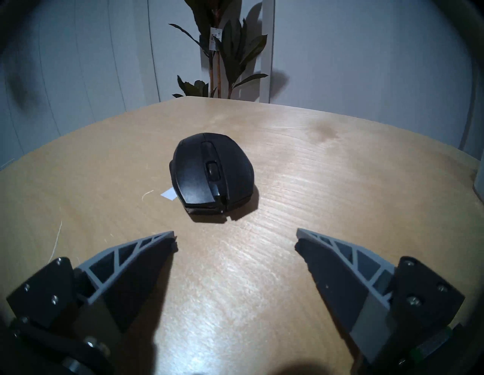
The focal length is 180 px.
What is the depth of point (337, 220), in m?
0.13
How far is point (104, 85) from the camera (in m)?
1.72
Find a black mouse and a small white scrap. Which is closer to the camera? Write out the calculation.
Black mouse: pixel (210, 170), depth ≈ 13.6 cm
Small white scrap: pixel (168, 193), depth ≈ 15.9 cm
Compare the depths: 13.6 < 15.9
Closer: black mouse
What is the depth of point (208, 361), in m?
0.07
